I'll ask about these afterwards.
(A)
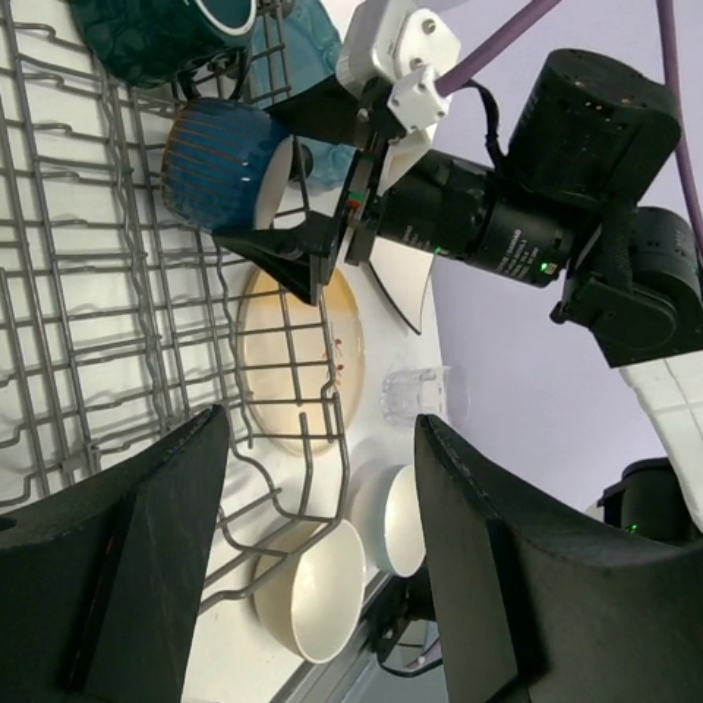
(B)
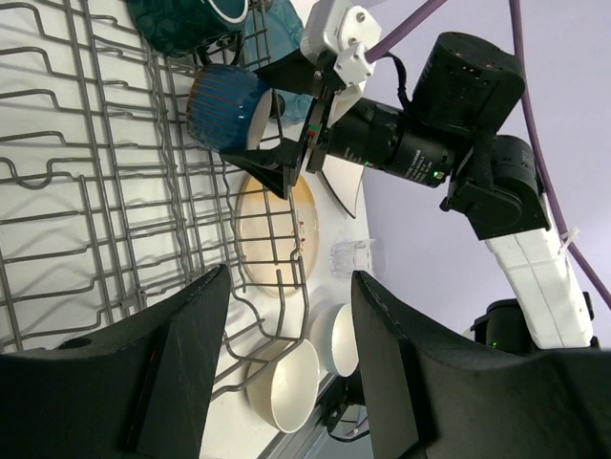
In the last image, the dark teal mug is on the left.
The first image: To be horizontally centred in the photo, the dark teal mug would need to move right.
